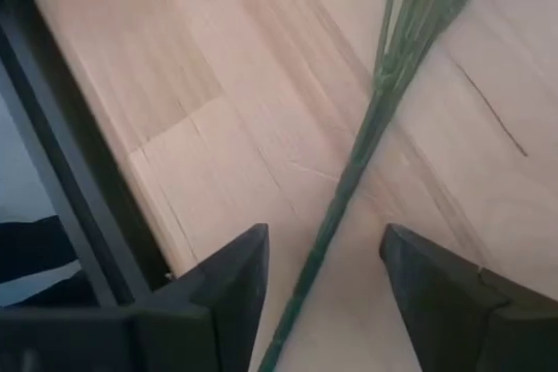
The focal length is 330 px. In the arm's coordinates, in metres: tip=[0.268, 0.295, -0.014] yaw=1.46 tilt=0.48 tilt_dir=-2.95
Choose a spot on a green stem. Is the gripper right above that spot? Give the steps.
Green stem: at (348, 196)
Spot straight below the gripper: (333, 239)
Offset right in the image ≈ 0.006 m
Offset up in the image ≈ 0.014 m
Image right, in the arm's axes = (cos(yaw), sin(yaw)) = (cos(1.46), sin(1.46)) = (0.111, 0.994)
Image up, in the arm's axes = (-sin(yaw), cos(yaw)) = (-0.994, 0.111)
Move = offset right × image right + offset up × image up = 0.006 × (0.111, 0.994) + 0.014 × (-0.994, 0.111) = (-0.013, 0.008) m
Target = tip + move = (0.268, 0.295) + (-0.013, 0.008) = (0.255, 0.303) m
Length of the move = √((-0.013)² + 0.008²) = 0.015 m
Lined up (within 0.02 m)? 0.015 < 0.02, so yes
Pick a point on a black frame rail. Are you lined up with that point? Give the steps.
Black frame rail: at (65, 176)
Spot straight below the gripper: (333, 239)
Offset right in the image ≈ -0.097 m
Offset up in the image ≈ 0.021 m
Image right, in the arm's axes = (cos(yaw), sin(yaw)) = (cos(1.46), sin(1.46)) = (0.111, 0.994)
Image up, in the arm's axes = (-sin(yaw), cos(yaw)) = (-0.994, 0.111)
Move = offset right × image right + offset up × image up = -0.097 × (0.111, 0.994) + 0.021 × (-0.994, 0.111) = (-0.032, -0.094) m
Target = tip + move = (0.268, 0.295) + (-0.032, -0.094) = (0.236, 0.201) m
Length of the move = √((-0.032)² + (-0.094)²) = 0.099 m
Lined up (within 0.02 m)? 0.099 ≥ 0.02, so no
